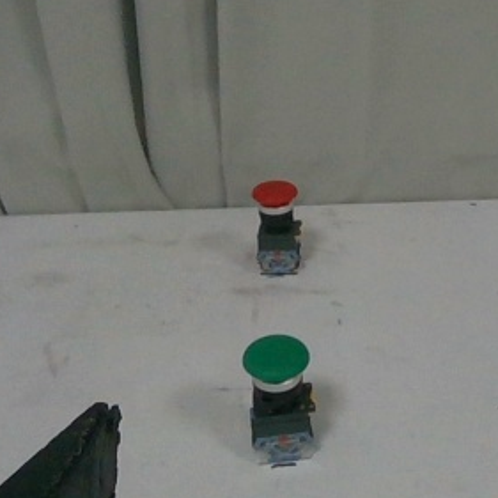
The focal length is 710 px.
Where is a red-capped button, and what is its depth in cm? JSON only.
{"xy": [275, 194], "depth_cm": 58.8}
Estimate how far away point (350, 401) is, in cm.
47.8
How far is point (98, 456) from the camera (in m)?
0.092
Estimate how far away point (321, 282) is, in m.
0.603
